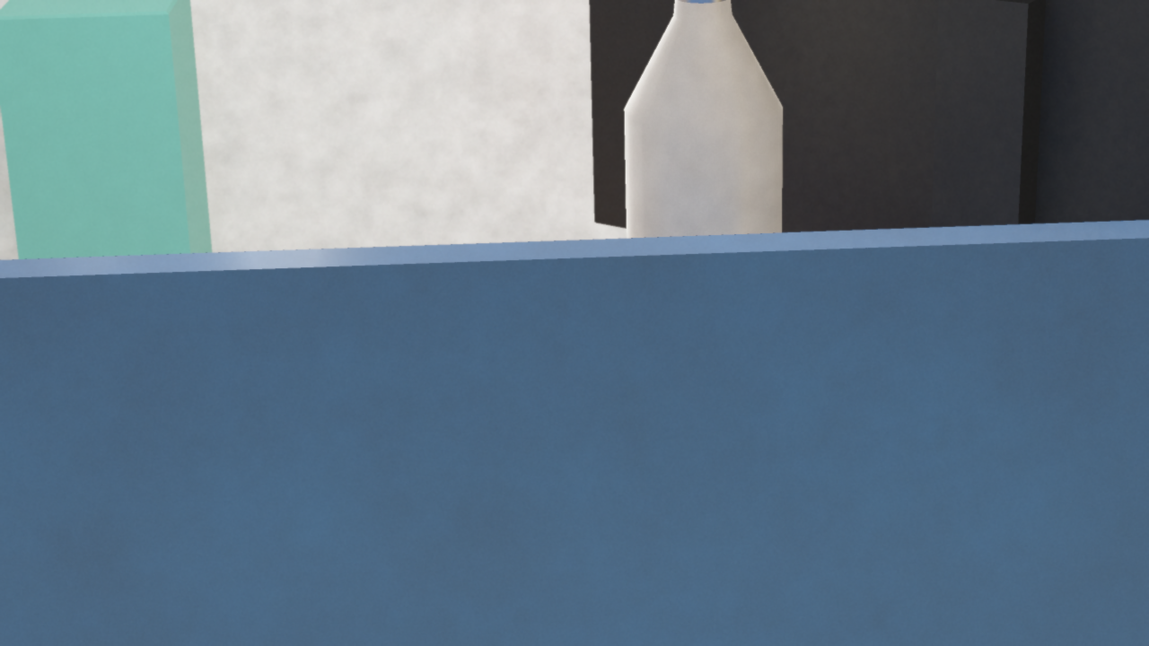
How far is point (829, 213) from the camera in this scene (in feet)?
4.619

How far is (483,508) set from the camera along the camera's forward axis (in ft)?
2.673

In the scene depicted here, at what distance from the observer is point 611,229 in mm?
4007

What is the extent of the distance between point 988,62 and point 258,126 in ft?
8.793

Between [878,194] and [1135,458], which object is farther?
[878,194]

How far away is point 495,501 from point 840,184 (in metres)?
0.633

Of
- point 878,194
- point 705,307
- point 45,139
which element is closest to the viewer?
point 705,307

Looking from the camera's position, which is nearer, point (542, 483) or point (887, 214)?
point (542, 483)

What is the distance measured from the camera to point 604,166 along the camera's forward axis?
1496 millimetres

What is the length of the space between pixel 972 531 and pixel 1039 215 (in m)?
0.536

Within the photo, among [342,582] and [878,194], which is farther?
[878,194]

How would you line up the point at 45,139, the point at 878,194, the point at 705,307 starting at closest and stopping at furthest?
the point at 705,307 < the point at 878,194 < the point at 45,139

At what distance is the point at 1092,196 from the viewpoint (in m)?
1.302

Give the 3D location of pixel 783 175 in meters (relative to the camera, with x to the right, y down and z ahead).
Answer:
(0.132, -0.094, 1.419)

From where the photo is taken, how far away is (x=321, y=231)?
3.924 meters

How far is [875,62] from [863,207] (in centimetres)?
9.3

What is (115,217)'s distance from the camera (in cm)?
320.8

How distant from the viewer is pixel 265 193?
12.745ft

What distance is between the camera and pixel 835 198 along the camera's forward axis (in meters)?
1.402

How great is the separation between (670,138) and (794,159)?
21.4cm

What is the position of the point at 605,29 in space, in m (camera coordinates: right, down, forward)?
(0.020, -0.192, 1.462)

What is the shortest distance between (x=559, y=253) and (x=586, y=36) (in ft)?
10.256

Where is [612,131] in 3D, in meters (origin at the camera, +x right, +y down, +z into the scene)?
(0.025, -0.127, 1.484)
